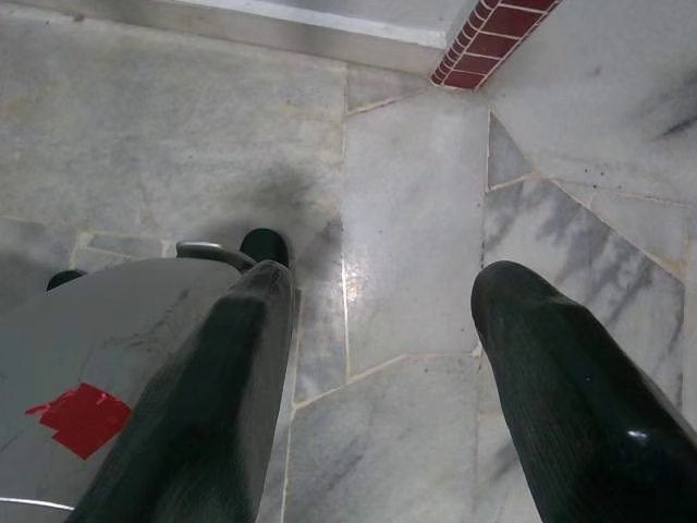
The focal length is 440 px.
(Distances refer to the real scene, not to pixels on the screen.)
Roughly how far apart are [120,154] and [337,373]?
436mm

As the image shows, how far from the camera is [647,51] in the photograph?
0.657 meters

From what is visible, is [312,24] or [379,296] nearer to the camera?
[312,24]

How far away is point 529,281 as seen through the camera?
88 mm

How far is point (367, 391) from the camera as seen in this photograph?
0.640 metres

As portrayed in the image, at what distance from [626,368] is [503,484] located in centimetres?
70.4

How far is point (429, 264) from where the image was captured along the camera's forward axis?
64.6 cm

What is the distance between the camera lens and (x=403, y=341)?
64.3 centimetres

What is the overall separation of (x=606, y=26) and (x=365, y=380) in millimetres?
631

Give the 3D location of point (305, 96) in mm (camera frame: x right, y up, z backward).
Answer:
(-62, 228, -629)

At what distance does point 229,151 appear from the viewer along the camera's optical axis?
62.5cm

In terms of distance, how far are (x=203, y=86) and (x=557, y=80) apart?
20.25 inches

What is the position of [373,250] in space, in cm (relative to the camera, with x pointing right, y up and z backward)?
(3.5, 0.9, -64.0)

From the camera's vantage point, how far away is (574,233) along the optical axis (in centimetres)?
66.3

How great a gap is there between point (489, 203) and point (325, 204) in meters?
0.242

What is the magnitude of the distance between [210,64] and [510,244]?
0.504 meters

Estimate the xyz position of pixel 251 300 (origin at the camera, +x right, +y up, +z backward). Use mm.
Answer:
(-17, -7, -75)

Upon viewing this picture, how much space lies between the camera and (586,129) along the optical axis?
0.657 meters

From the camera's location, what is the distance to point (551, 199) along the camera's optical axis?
0.658 metres

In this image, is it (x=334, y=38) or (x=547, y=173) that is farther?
(x=547, y=173)

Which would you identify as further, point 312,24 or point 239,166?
point 239,166
